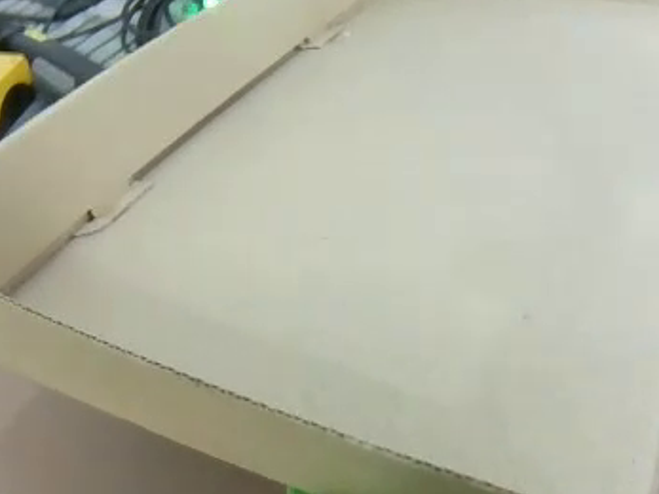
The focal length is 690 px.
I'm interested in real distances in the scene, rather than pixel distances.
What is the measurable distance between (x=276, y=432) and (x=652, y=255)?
117 millimetres

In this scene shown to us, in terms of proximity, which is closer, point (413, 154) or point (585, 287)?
point (585, 287)

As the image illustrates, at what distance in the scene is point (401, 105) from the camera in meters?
0.266

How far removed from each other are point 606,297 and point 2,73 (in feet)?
2.123

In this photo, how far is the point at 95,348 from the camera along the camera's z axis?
0.454 ft

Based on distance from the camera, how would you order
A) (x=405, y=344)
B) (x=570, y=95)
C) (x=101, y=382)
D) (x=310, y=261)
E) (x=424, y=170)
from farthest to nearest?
1. (x=570, y=95)
2. (x=424, y=170)
3. (x=310, y=261)
4. (x=405, y=344)
5. (x=101, y=382)

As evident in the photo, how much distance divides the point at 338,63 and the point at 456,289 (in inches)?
6.63

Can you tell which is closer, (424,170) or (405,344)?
(405,344)

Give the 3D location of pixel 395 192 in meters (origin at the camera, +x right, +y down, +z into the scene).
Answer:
(0.021, -0.017, 0.218)

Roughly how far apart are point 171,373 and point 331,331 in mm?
56

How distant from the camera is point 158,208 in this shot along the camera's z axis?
23.3cm

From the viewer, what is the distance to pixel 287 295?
18.8cm

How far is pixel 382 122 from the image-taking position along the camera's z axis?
0.840 ft

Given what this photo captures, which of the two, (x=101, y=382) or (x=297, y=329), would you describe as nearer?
(x=101, y=382)

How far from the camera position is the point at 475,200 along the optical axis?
0.209 metres

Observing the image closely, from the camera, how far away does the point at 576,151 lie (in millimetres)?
221

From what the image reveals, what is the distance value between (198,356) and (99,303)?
0.042m

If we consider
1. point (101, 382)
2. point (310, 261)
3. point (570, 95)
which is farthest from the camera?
point (570, 95)

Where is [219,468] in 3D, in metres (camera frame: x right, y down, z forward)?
(-0.044, 0.088, 0.264)

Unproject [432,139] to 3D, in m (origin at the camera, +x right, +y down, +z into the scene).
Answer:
(0.036, -0.038, 0.241)

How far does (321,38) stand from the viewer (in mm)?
343

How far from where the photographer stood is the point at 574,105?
0.803 ft
